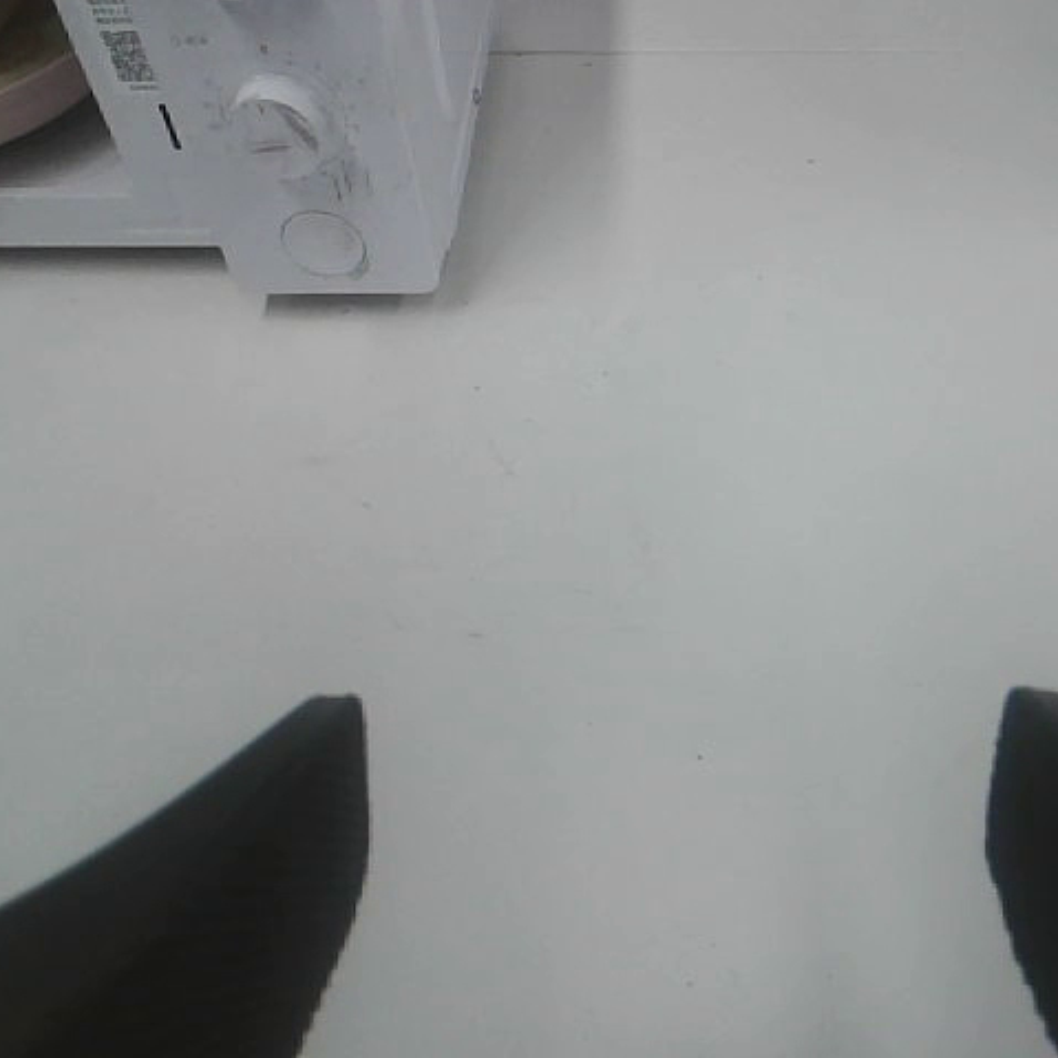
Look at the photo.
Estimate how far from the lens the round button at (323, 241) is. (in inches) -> The depth is 19.3 inches.
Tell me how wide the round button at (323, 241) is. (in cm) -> I'd put it at 3.5 centimetres.
